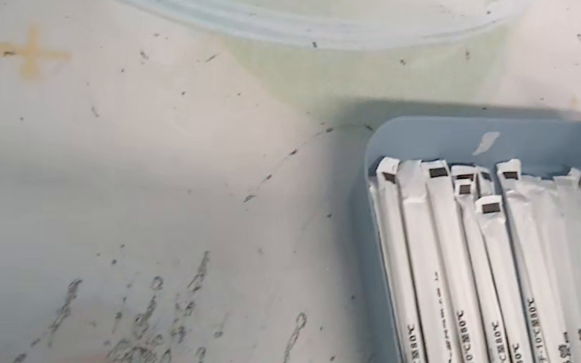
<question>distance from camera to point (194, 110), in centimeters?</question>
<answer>24.9 centimeters.</answer>
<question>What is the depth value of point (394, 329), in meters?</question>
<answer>0.217 meters.</answer>
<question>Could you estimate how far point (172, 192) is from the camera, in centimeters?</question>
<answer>23.4 centimeters.</answer>
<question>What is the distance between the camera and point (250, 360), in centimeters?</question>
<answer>21.7 centimeters.</answer>
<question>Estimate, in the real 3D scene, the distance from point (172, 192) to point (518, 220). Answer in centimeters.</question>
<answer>16.8 centimeters.</answer>
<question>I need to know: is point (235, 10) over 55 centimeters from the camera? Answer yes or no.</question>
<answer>No.</answer>
